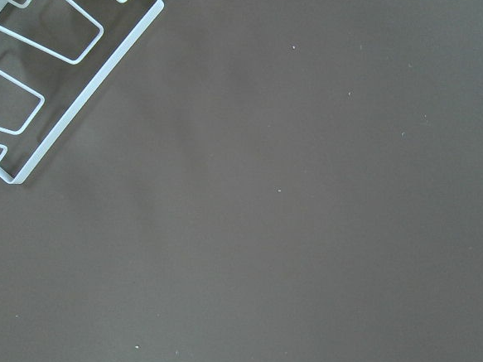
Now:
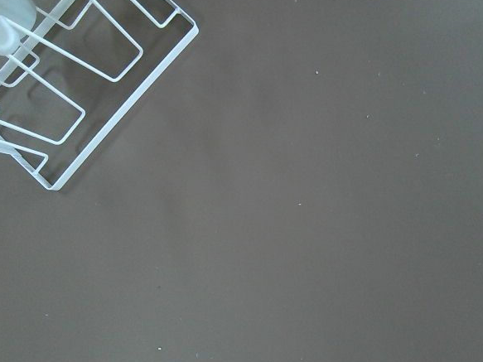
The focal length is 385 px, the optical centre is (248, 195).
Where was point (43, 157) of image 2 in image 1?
[2, 149]
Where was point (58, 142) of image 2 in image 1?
[17, 131]
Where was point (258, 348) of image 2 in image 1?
[240, 343]
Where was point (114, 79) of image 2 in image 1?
[74, 61]
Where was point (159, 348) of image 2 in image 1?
[137, 346]
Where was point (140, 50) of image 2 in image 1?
[100, 29]
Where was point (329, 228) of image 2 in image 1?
[311, 215]
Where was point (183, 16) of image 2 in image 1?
out of view
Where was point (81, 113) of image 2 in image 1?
[40, 99]
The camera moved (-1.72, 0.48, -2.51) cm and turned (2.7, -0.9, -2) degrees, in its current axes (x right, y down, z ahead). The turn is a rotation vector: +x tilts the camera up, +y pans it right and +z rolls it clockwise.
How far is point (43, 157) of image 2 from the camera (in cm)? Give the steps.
Match in image 1: (2, 149)
Lens distortion: small
Corrected for the turn = (2, 149) rotated by (-2.7, 0.9, 2) degrees = (13, 159)
Shift in x = 13 - 43 = -30 px
Pixels from centre = 13 - 248 = -235 px
Depth = (focal length × move right - pixels from centre × move ahead) / shift = (385 × (-1.72) - (-235) × (-2.51)) / (-30) = (-662.2 - 589.85) / (-30) = -1252.05 / (-30) = 41.7 cm
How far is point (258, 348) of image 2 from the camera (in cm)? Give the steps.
Match in image 1: (240, 343)
Lens distortion: small
Corrected for the turn = (240, 343) rotated by (-2.7, 0.9, 2) degrees = (240, 364)
Shift in x = 240 - 258 = -18 px
Pixels from centre = 240 - 248 = -8 px
Depth = (focal length × move right - pixels from centre × move ahead) / shift = (385 × (-1.72) - (-8) × (-2.51)) / (-18) = (-662.2 - 20.08) / (-18) = -682.28 / (-18) = 37.9 cm
